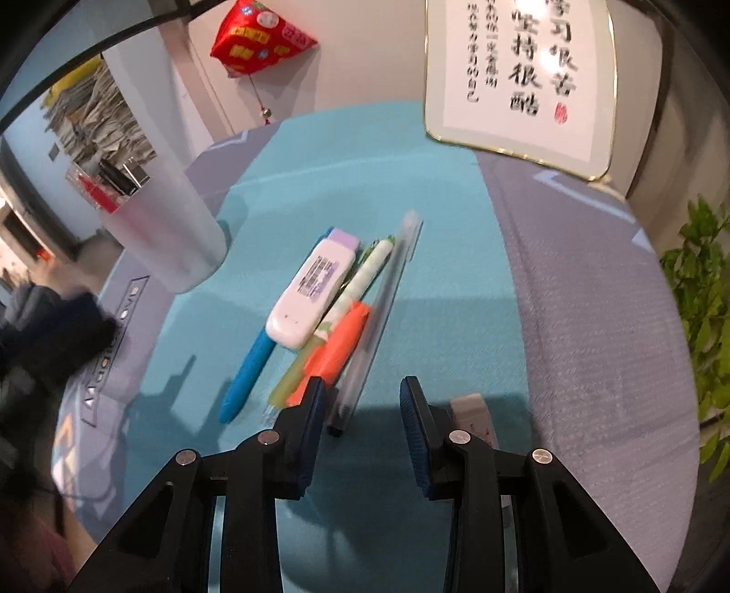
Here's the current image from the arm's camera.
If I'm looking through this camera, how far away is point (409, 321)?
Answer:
Around 14.7 centimeters.
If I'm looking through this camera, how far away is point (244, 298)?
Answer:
Around 17.9 centimeters.
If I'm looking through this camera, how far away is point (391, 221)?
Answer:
Around 18.8 centimeters.
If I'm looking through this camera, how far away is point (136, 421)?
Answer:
Around 14.2 centimeters.
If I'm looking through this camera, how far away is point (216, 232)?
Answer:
Around 19.7 centimeters.
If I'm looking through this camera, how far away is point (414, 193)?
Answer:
Around 20.0 centimeters.
